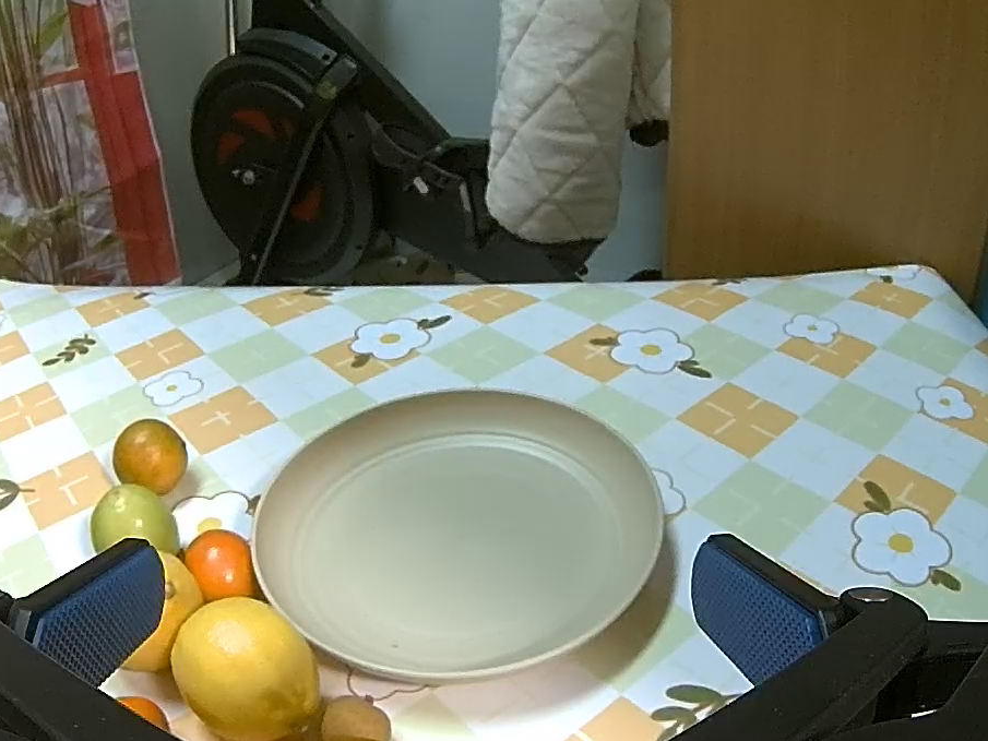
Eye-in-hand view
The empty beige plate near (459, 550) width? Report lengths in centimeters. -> Best guess: 19.6 centimeters.
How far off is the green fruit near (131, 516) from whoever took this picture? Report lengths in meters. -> Somewhere near 0.375 meters.
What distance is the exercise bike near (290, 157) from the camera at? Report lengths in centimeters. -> I'd say 139.4 centimeters.
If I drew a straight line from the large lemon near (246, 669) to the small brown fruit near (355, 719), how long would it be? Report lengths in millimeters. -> Roughly 50 millimeters.
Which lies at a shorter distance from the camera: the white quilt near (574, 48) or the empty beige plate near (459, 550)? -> The nearer one is the empty beige plate.
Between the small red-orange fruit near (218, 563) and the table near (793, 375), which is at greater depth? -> the table
